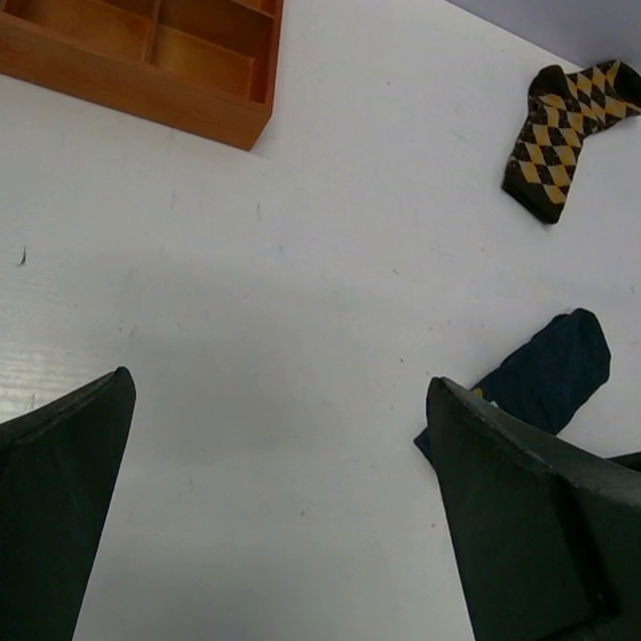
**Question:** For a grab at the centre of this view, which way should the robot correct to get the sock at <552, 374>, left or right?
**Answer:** right

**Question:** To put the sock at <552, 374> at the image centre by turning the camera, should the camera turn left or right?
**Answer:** right

